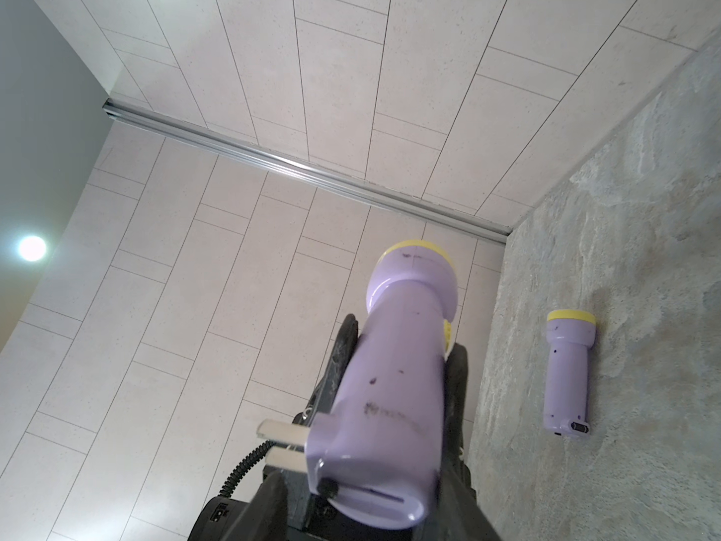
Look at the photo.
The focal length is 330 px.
Operator: Are my fingertips within 20 inches of the lilac flashlight seen at (571, 326)? (yes/no)
Robot: Yes.
